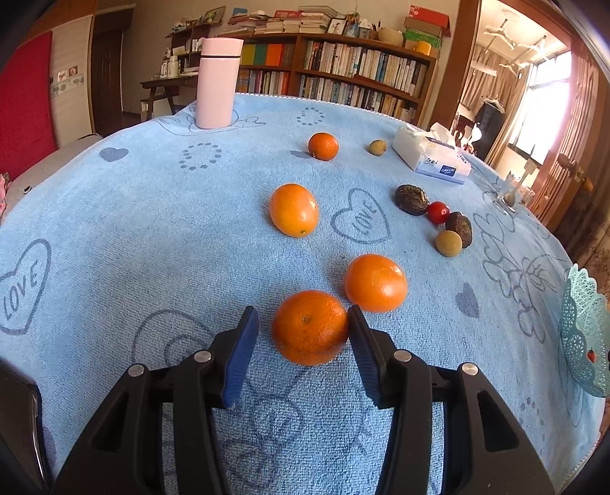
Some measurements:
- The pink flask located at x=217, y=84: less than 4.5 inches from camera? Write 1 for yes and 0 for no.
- 0
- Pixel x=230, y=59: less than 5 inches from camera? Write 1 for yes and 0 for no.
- 0
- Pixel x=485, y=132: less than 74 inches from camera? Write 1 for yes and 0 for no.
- 0
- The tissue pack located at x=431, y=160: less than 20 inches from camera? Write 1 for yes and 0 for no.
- 1
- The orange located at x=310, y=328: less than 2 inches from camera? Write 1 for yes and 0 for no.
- 0
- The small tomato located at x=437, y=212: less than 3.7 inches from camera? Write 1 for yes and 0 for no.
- 0
